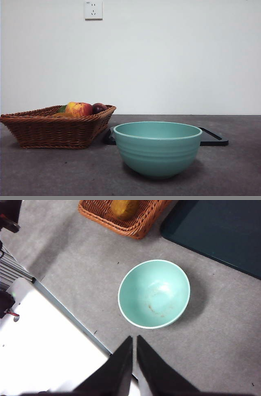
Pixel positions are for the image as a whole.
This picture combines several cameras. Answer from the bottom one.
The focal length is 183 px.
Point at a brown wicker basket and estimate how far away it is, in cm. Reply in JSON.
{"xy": [138, 223], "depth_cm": 34.7}
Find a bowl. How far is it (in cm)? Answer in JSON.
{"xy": [154, 294], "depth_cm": 35.3}
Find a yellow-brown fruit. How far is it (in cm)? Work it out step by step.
Location: (125, 208)
Edges: (111, 210), (137, 210)
Size in pixels = 137 - 111 = 26 px
Real size ~ 6.0 cm
Depth = focal length * real size / size in pixels = 183 * 6.0 / 26 = 42.2 cm
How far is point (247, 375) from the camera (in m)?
0.264
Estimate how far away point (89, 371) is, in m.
0.345
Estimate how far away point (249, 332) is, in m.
0.281
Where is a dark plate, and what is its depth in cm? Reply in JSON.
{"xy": [220, 232], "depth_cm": 34.8}
